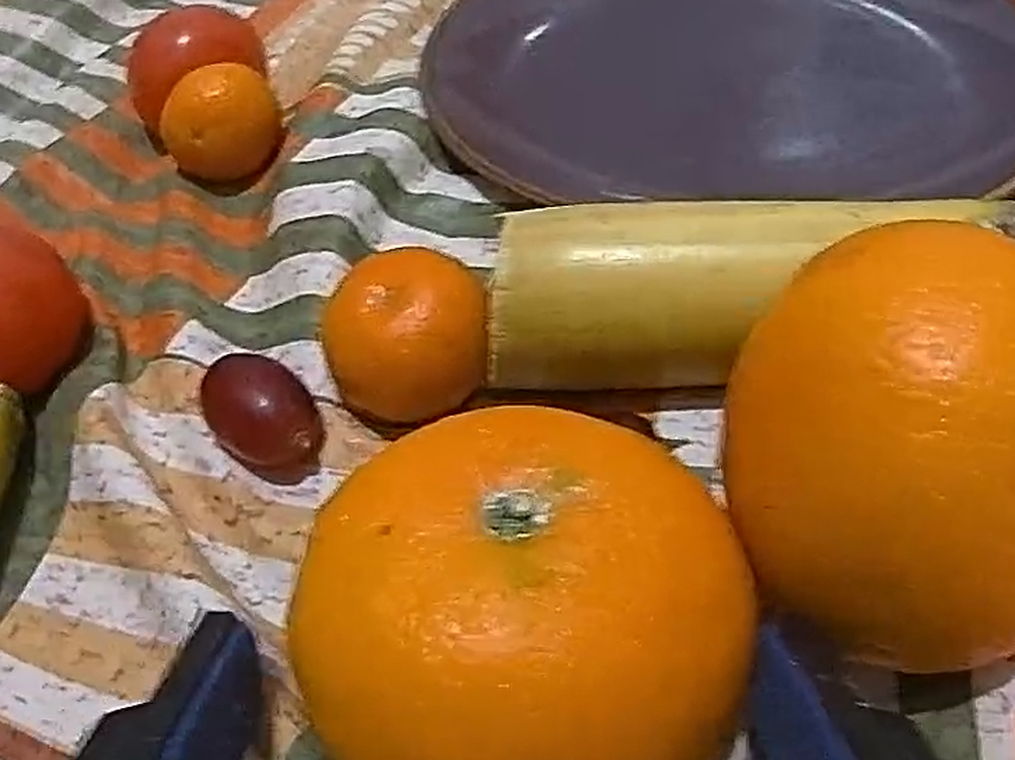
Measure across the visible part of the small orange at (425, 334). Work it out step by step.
Actual span ≈ 3.2 cm
Edges: (322, 337), (486, 333)
Apparent span = √((486 − 322)² + (337 − 333)²) = 164 px
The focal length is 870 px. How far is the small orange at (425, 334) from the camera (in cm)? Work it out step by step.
Depth = focal length × actual span ÷ apparent span = 870 × 3.2 ÷ 164 = 17.0 cm
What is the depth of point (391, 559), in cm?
10.1
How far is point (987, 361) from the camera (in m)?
0.093
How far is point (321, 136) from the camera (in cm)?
23.5
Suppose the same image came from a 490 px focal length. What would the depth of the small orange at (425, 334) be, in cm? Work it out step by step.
Depth = focal length × actual span ÷ apparent span = 490 × 3.2 ÷ 164 = 9.6 cm
